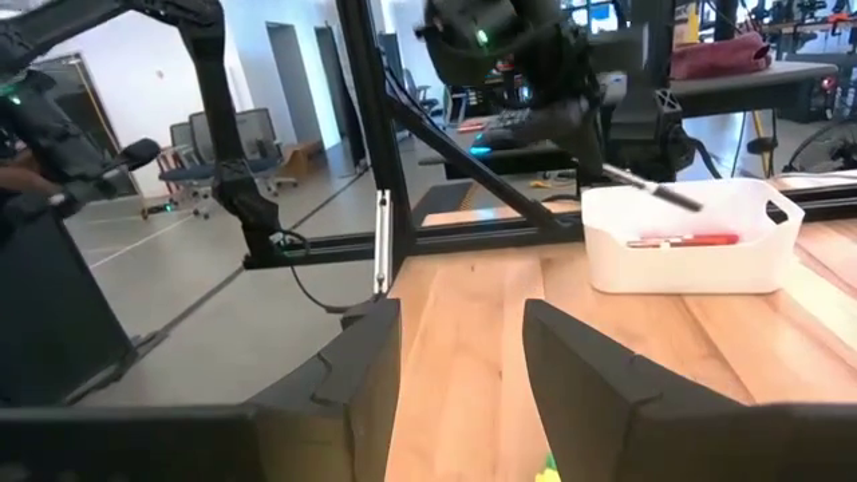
Question: From the jaws, how far left or right is the white bin located at x=742, y=268 (cm)? No need to be exact. Spell it out.
Answer: Thirty centimetres to the right

Question: if the hand moves 10 centimetres straight ahead, does it still fall short of the white bin located at x=742, y=268
Return a boolean.
Answer: True

